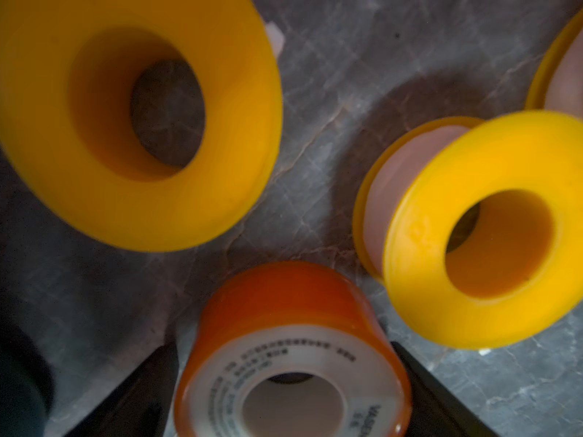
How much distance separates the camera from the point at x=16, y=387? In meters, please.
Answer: 0.077 meters
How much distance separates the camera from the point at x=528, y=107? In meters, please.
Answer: 0.076 meters
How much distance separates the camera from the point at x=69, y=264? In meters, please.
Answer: 0.080 meters
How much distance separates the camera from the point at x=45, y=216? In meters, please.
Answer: 0.075 meters
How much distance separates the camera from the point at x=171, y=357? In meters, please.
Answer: 0.083 meters
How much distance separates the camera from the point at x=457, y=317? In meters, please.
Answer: 0.068 meters
